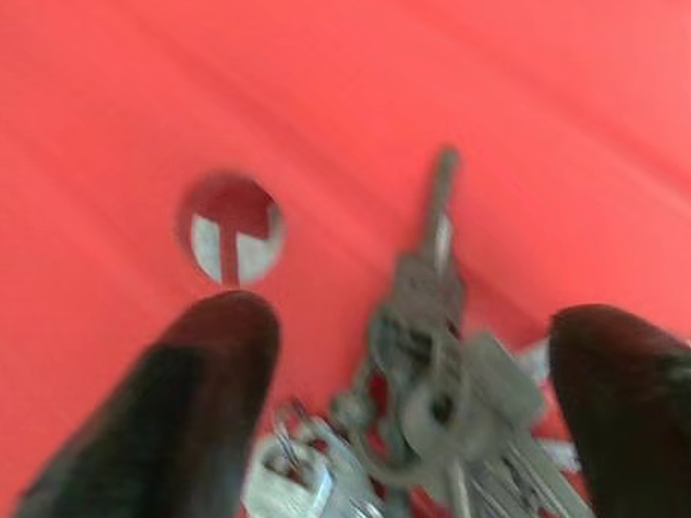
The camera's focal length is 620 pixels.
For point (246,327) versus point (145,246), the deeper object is point (145,246).
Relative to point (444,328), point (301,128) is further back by 3 cm.
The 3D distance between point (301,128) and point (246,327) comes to 9 cm.
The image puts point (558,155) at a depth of 14 cm.
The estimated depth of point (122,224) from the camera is 18 cm.
